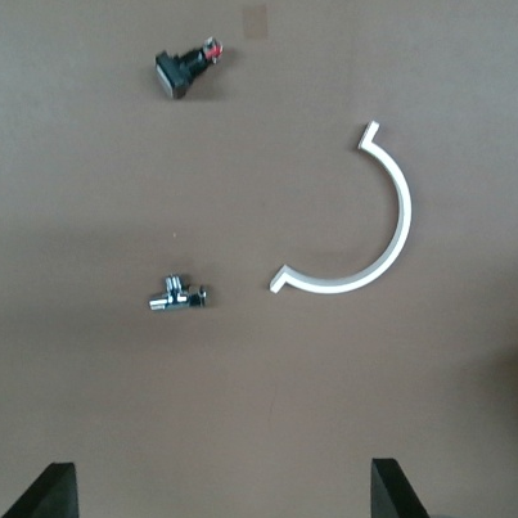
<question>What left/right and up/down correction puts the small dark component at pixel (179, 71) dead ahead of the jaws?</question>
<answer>left 62 mm; up 227 mm</answer>
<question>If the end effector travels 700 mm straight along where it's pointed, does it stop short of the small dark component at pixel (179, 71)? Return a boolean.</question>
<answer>false</answer>
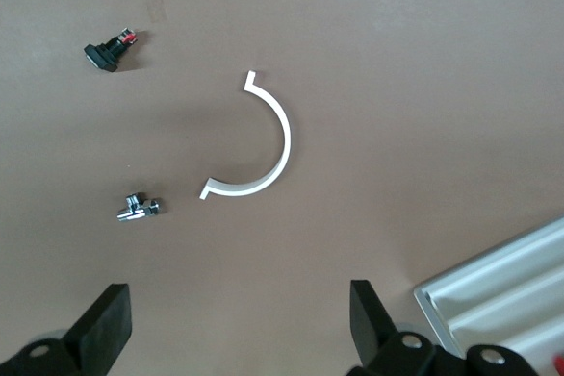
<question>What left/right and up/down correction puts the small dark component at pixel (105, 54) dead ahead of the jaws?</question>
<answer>left 191 mm; up 155 mm</answer>
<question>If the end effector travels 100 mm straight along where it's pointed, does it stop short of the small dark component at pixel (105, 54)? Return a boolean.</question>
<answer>true</answer>
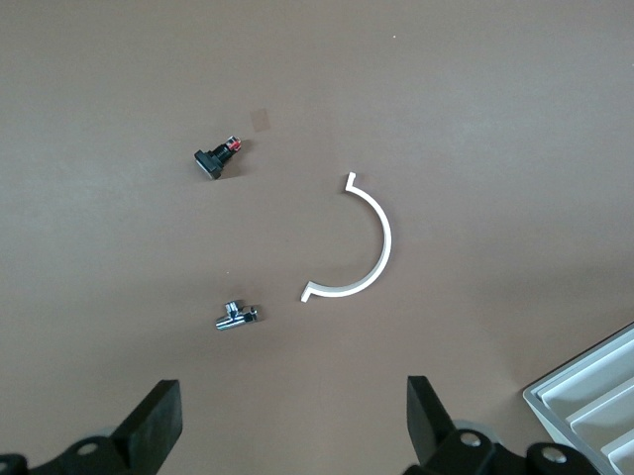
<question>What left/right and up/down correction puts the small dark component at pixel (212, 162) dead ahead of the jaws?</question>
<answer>left 131 mm; up 136 mm</answer>
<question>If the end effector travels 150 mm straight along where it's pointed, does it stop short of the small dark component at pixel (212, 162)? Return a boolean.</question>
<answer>true</answer>
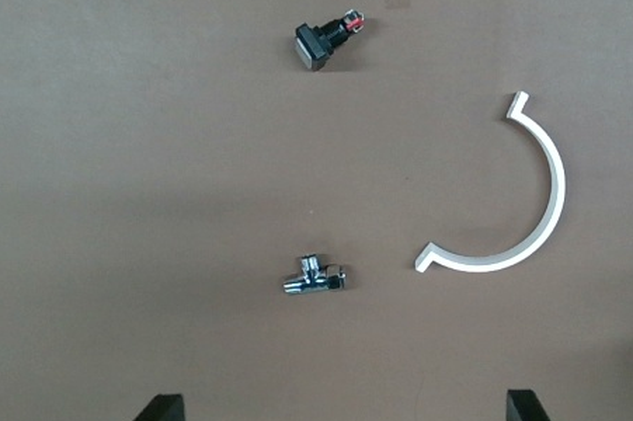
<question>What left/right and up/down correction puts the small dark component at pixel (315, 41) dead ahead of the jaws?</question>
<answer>left 49 mm; up 170 mm</answer>
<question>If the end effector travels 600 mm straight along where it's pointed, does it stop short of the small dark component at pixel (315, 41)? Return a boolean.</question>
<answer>false</answer>
